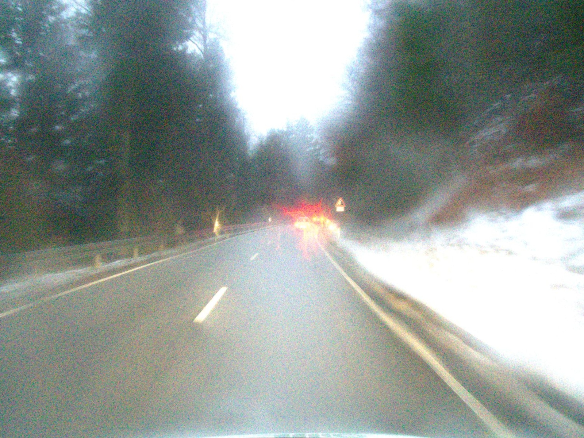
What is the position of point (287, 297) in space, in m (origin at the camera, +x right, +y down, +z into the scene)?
(-0.08, 1.41, 11.04)

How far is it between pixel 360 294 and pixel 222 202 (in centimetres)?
5089

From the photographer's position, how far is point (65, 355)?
6.35 meters

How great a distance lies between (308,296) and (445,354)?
483 centimetres

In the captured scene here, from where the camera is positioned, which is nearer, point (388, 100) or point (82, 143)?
point (82, 143)

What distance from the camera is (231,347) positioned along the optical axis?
274 inches

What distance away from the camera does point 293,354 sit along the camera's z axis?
6.74 meters

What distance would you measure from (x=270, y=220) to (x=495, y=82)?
5877cm

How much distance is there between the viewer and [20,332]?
7.58 metres

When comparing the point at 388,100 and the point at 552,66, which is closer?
the point at 552,66

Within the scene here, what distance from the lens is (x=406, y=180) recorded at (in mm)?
28947

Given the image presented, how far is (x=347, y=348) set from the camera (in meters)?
6.93

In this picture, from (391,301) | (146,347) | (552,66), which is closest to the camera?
(146,347)

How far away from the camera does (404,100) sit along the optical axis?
1031 inches

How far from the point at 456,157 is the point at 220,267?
10.9 meters

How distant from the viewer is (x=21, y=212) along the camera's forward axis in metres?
19.2

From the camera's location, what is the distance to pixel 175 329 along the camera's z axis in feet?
26.1

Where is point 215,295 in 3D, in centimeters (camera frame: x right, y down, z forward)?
(-140, 133, 1073)

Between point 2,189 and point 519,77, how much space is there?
17.1 meters

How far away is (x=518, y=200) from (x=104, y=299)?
28.8 ft

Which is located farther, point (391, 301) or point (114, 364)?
point (391, 301)

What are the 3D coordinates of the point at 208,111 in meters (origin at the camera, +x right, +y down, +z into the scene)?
(-6.84, -8.35, 48.09)

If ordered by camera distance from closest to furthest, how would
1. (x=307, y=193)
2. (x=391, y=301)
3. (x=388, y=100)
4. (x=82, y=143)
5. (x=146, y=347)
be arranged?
(x=146, y=347) < (x=391, y=301) < (x=82, y=143) < (x=388, y=100) < (x=307, y=193)
